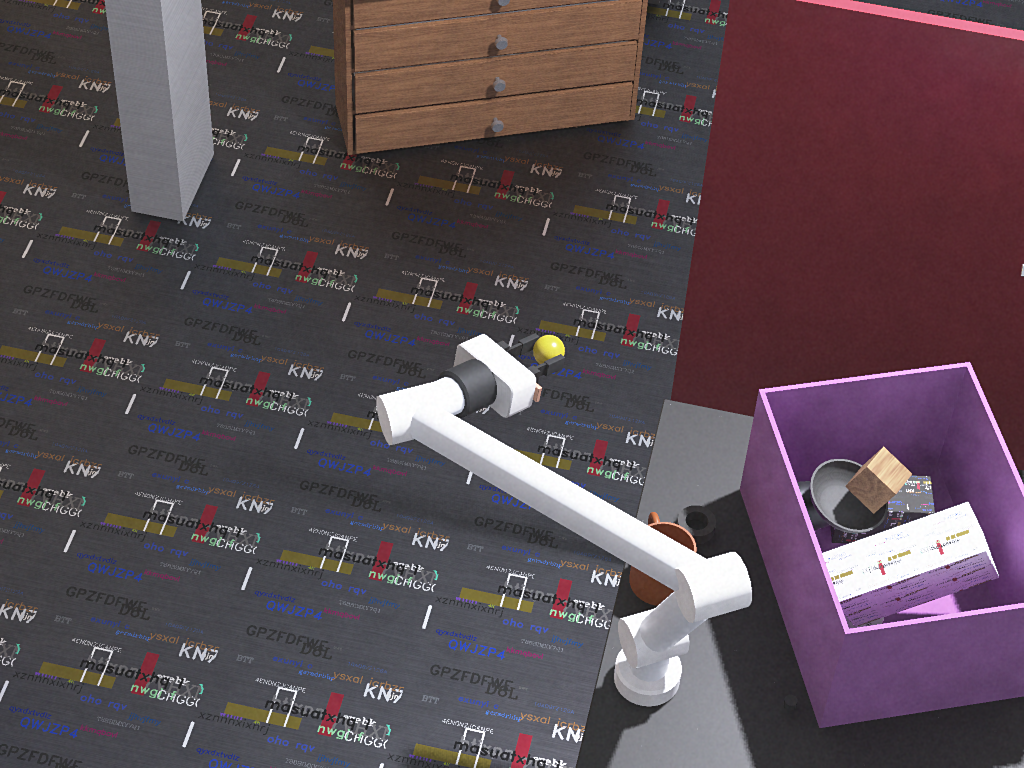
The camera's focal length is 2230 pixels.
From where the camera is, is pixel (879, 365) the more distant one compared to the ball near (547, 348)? yes
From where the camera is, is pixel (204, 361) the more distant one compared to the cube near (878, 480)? yes
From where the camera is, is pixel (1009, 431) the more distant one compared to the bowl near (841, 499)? yes
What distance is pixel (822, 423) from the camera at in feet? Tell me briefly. Approximately 10.1 feet.
